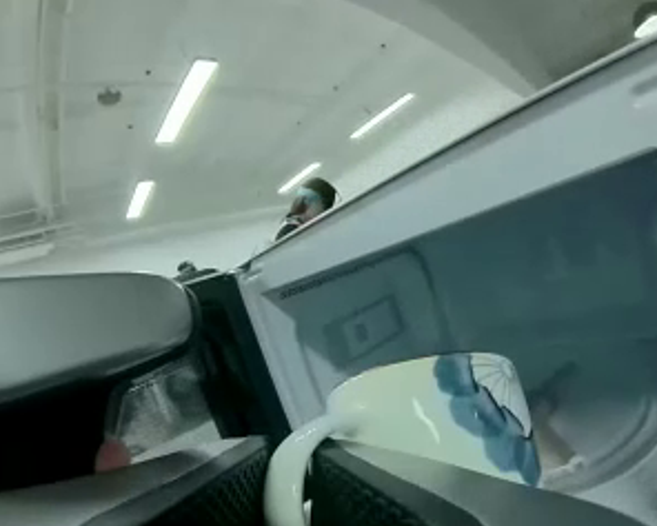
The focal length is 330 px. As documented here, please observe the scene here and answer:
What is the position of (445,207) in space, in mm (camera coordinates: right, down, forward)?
(52, -25, 148)

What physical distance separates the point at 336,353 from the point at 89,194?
520.6cm

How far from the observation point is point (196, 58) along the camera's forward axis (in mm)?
2184

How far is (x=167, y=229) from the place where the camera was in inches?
210.33

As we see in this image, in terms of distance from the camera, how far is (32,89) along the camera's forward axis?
7.147ft

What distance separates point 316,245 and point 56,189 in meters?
5.119

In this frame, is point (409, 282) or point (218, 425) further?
point (409, 282)

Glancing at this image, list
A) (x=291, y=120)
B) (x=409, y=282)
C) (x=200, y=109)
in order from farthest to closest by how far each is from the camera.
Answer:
(x=291, y=120) > (x=200, y=109) > (x=409, y=282)

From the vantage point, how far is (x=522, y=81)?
3.025 meters

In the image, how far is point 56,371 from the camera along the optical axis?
65 mm

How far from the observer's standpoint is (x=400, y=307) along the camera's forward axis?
0.443m

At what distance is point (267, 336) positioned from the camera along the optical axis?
291mm

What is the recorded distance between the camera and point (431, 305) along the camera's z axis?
1.481 feet

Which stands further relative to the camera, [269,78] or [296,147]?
[296,147]

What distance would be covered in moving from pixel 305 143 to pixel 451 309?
17.004ft

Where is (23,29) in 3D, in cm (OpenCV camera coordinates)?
(-222.3, -178.1, 163.6)

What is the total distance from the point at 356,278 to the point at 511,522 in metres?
0.332

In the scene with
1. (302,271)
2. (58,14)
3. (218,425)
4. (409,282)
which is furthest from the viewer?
(58,14)

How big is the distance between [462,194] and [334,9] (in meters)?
3.933

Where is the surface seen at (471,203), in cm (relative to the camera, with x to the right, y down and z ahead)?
(6.1, -2.5, 13.8)

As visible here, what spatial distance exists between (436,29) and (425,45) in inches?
105.25

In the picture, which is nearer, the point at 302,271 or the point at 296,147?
the point at 302,271

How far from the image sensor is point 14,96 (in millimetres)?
2144
